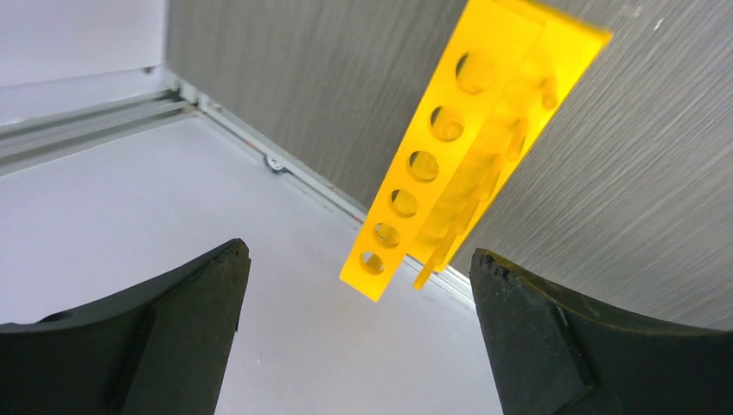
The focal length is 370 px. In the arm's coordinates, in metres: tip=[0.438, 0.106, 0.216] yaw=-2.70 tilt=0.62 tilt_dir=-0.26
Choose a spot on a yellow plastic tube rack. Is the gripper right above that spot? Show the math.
Yellow plastic tube rack: at (520, 52)
Spot straight below the gripper: (442, 167)
Offset right in the picture ≈ 0.033 m
Offset up in the picture ≈ 0.068 m
Picture right, in the arm's axes = (cos(yaw), sin(yaw)) = (cos(-2.70), sin(-2.70)) = (-0.904, -0.427)
Picture up, in the arm's axes = (-sin(yaw), cos(yaw)) = (0.427, -0.904)
Move = offset right × picture right + offset up × picture up = 0.033 × (-0.904, -0.427) + 0.068 × (0.427, -0.904) = (-0.001, -0.076) m
New position = tip + move = (0.438, 0.106) + (-0.001, -0.076) = (0.437, 0.030) m
Length of the move = √((-0.001)² + (-0.076)²) = 0.076 m
Lined up (within 0.02 m)? 0.076 ≥ 0.02, so no
